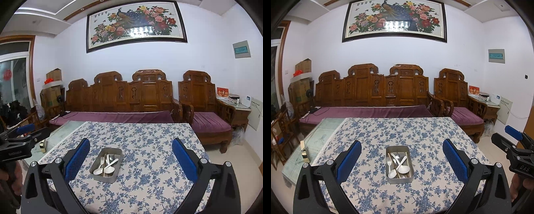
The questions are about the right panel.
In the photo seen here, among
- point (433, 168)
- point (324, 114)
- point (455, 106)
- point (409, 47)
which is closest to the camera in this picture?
point (433, 168)

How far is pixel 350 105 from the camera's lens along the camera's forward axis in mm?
1519

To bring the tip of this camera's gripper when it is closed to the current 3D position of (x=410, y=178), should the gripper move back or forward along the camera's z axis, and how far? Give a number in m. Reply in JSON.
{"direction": "forward", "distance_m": 0.228}

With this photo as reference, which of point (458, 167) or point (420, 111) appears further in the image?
point (420, 111)

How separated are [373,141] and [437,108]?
855 millimetres

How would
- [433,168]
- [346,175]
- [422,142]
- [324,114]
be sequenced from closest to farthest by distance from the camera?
[346,175], [433,168], [422,142], [324,114]

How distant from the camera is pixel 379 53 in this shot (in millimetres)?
1388

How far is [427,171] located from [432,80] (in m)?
1.47

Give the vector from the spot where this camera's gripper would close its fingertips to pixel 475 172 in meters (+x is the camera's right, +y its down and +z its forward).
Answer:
(0.057, 0.011, -0.079)

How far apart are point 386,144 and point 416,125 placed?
33.6 cm

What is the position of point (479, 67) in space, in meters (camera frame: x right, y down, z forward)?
(1.572, -0.907, 1.481)

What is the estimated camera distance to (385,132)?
2.426ft

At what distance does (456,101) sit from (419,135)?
1.28m

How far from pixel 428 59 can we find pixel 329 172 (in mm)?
1744

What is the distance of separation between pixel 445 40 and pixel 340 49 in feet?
6.09

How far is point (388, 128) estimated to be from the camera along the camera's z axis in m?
0.79

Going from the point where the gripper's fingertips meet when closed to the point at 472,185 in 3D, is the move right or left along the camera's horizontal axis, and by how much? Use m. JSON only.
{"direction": "right", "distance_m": 0.047}

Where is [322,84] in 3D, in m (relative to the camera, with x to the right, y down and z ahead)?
(-1.502, -0.526, 1.410)

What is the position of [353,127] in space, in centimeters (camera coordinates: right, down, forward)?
(-41.5, 12.9, 77.5)

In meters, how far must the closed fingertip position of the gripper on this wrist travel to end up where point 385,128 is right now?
0.68

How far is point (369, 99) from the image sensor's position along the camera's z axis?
60.18 inches

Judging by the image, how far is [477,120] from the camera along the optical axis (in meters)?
1.11

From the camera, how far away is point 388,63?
1.46m

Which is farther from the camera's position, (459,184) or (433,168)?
(433,168)

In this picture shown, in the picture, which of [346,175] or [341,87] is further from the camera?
[341,87]

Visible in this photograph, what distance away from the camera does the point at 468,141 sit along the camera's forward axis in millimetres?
618

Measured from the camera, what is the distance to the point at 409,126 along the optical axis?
82.9cm
